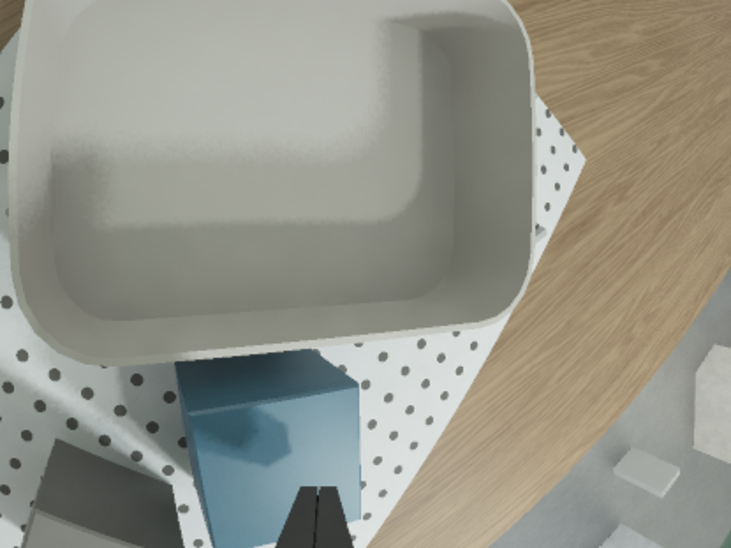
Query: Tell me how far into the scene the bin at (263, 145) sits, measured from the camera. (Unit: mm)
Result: ~177 millimetres
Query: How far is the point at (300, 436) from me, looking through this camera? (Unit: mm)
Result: ~140 millimetres
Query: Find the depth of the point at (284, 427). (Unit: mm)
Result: ~137 millimetres
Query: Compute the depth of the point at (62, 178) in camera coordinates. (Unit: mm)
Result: ~143 millimetres
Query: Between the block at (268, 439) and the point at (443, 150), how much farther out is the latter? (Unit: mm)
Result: ~80 millimetres
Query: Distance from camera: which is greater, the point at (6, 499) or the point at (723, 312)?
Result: The point at (723, 312)
